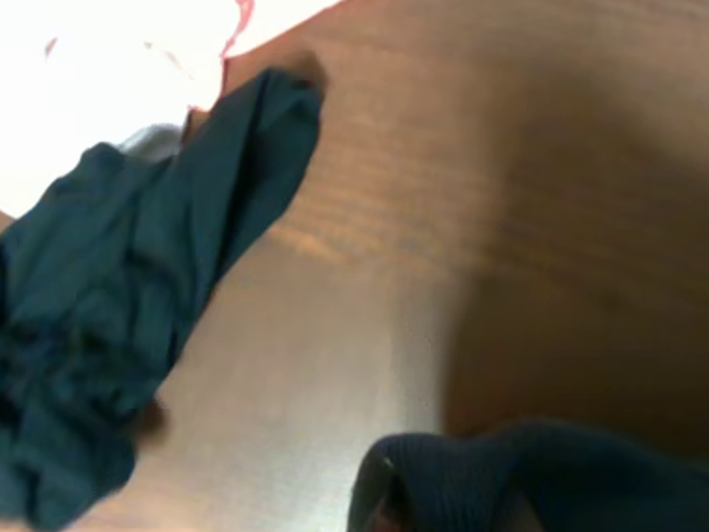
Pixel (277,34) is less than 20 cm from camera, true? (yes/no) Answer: no
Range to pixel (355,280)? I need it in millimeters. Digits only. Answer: 389
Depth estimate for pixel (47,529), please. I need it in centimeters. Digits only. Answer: 35.7
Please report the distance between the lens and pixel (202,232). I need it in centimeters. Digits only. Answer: 35.6
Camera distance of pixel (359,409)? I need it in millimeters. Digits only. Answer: 381
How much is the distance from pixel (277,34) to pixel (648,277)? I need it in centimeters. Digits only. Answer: 28.9
